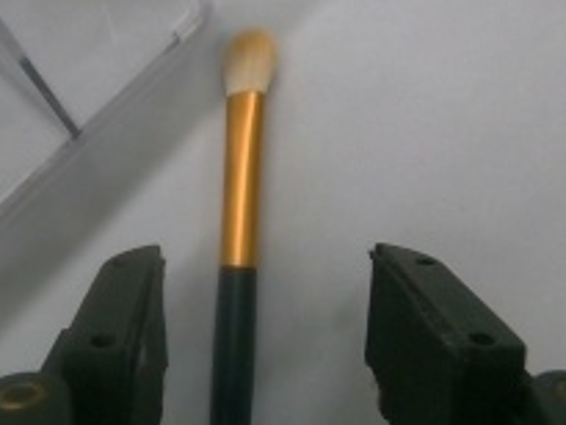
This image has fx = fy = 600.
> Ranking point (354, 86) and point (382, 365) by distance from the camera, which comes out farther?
point (354, 86)
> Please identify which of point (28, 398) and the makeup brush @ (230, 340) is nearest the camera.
point (28, 398)
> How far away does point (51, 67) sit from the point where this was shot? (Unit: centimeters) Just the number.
12.4
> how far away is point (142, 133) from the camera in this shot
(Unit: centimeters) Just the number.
12.5
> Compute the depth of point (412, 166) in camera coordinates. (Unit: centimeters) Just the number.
13.1
